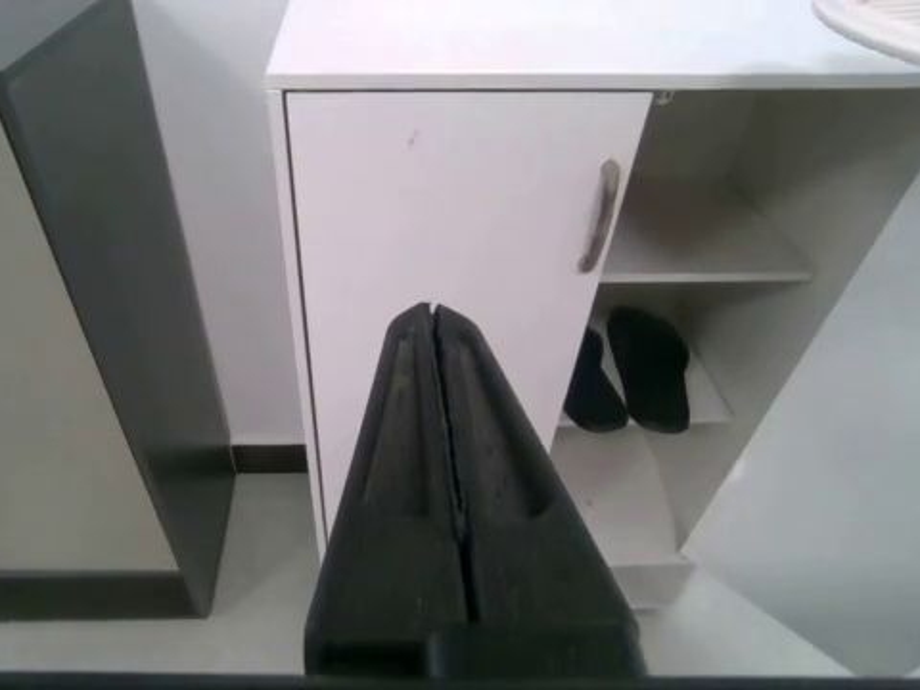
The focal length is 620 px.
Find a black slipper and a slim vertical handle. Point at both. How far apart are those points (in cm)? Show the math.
Black slipper: at (644, 342), depth ≈ 81.2 cm
Slim vertical handle: at (610, 171), depth ≈ 45.3 cm
Gap in the image plane ≈ 21.2 cm
Depth gap = 81.2 - 45.3 = 35.9 cm
Total distance = √(gap in the image plane² + depth gap²) = √(21.2² + 35.9²) = 41.7 cm
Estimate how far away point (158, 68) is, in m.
0.67
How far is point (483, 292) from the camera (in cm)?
52.9
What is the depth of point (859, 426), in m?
0.60
